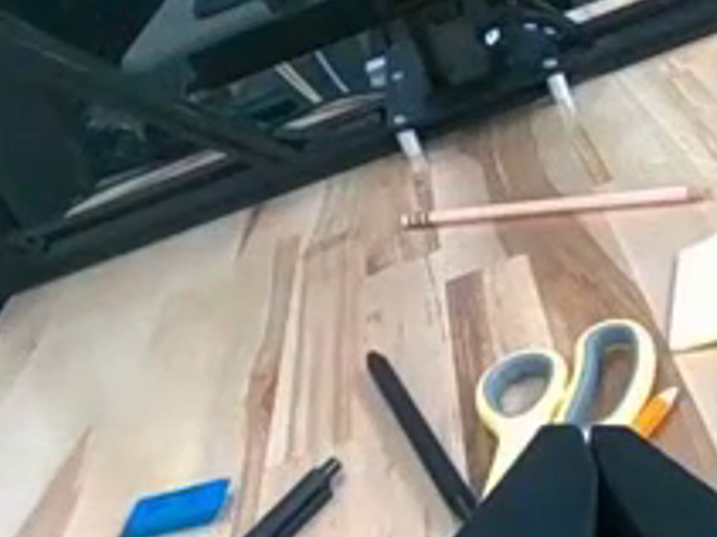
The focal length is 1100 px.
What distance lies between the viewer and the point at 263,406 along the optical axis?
51.6 cm

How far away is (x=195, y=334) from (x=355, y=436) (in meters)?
0.185

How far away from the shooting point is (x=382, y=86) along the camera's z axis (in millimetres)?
795

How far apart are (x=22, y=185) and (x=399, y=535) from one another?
53.2cm

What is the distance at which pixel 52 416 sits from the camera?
600 millimetres

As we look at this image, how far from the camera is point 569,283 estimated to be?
50.0 cm

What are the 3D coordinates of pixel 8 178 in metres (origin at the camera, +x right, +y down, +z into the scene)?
(-0.245, -0.064, 0.822)

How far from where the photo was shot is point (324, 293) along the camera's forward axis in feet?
1.959

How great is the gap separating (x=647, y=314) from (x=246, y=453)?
18.1cm

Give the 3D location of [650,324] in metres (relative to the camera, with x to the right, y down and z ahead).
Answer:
(0.120, 0.023, 0.440)

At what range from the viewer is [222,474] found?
18.70 inches

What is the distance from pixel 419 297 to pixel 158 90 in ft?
0.971

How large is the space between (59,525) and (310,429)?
117 mm

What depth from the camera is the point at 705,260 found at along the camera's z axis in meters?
0.461

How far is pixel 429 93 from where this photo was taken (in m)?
0.750

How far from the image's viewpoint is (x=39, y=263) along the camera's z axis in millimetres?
802

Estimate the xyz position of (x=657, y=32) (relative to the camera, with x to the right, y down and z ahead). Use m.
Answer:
(0.202, -0.159, 0.722)
